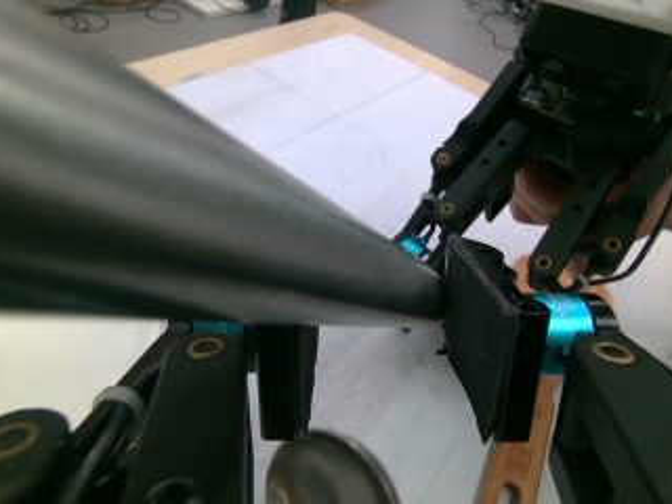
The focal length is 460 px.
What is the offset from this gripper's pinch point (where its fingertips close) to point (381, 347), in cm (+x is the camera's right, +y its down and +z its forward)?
(1.7, 5.3, 16.9)

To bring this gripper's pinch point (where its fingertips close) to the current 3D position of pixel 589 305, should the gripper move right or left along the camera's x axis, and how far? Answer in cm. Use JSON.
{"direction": "right", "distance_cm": 3.4}

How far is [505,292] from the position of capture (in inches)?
3.13

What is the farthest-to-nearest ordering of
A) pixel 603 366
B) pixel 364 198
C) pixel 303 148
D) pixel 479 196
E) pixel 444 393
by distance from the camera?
pixel 303 148
pixel 364 198
pixel 444 393
pixel 479 196
pixel 603 366

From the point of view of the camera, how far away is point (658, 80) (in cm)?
14.2

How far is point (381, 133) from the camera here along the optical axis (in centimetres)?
45.7

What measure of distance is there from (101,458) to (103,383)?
19.1 centimetres

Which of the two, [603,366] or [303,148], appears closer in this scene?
[603,366]

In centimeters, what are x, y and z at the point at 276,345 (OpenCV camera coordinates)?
(-1.0, 1.6, 7.8)

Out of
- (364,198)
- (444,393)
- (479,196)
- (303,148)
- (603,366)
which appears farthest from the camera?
(303,148)

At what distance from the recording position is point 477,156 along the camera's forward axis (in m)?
0.182

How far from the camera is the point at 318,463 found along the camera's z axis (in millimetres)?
187

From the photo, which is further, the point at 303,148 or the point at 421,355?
the point at 303,148

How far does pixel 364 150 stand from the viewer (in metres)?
0.429

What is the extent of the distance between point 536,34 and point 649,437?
0.132m

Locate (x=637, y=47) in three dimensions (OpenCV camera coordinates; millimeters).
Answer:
(89, -61, 133)

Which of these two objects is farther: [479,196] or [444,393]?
[444,393]

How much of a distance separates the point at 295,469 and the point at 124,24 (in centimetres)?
212.5

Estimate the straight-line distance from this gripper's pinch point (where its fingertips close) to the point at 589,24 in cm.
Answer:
10.3

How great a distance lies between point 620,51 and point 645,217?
8.2cm

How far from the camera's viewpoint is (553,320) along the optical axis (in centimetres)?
7.7

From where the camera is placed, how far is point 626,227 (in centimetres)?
16.1

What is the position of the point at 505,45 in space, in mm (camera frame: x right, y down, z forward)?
(978, -1198, 2614)

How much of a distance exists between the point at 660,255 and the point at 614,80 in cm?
34.0

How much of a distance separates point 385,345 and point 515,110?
0.513ft

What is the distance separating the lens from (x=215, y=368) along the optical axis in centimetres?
6.6

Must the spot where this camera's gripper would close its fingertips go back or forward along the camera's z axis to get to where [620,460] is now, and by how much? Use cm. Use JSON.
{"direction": "back", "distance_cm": 5.7}
